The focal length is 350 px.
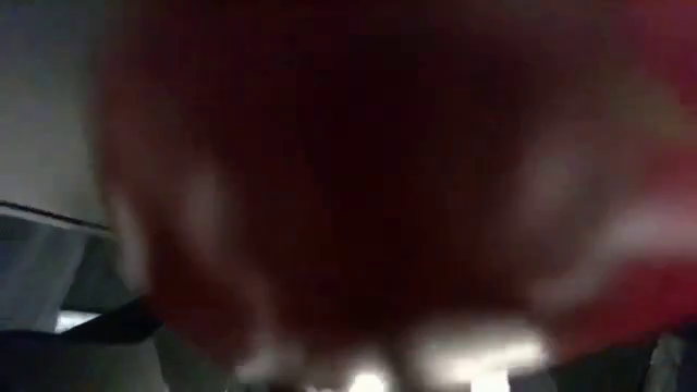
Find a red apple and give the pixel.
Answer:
(370, 163)

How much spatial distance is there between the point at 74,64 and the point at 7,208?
8.5 centimetres

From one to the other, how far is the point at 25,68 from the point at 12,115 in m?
0.022

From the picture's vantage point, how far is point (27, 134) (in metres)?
0.107

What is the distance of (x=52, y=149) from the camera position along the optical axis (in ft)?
0.367

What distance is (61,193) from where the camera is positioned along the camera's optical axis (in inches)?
5.18

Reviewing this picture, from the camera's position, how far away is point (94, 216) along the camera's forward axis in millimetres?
144

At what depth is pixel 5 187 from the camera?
130mm

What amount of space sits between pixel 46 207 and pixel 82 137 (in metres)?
0.055

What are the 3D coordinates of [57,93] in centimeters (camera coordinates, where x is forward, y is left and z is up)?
(9.4, 8.0, 2.8)

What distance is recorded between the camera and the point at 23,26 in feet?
0.259

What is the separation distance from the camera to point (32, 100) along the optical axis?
0.096 metres

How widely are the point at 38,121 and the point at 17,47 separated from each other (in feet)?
0.087

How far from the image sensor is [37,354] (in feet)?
0.127

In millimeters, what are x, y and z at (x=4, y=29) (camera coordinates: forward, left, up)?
(80, 79, 38)
